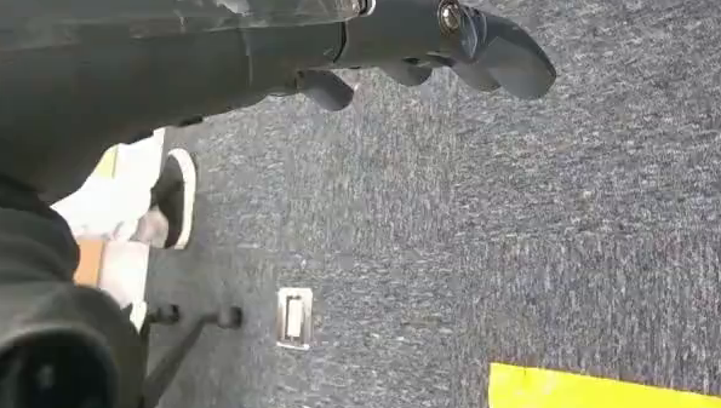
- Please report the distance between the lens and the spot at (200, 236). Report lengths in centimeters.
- 142.2 cm
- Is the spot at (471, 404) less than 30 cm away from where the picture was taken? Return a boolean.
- False
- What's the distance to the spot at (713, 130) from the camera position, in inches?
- 19.5 in
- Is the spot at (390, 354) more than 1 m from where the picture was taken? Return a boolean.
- False
